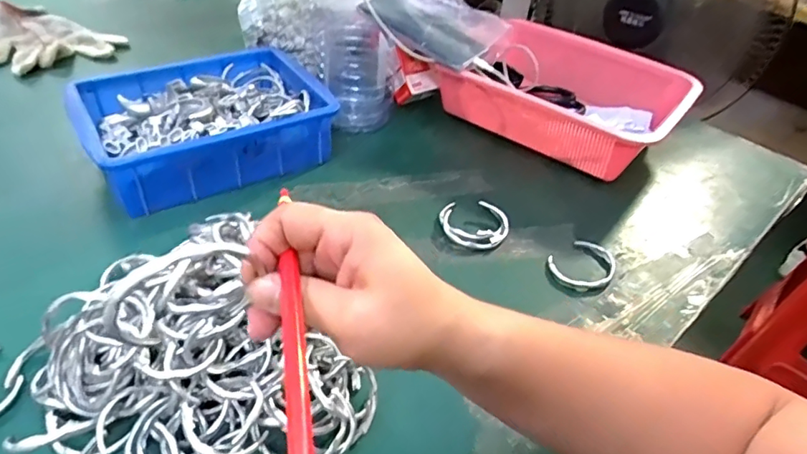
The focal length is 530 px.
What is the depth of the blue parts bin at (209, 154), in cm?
58.5
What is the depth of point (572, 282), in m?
0.505
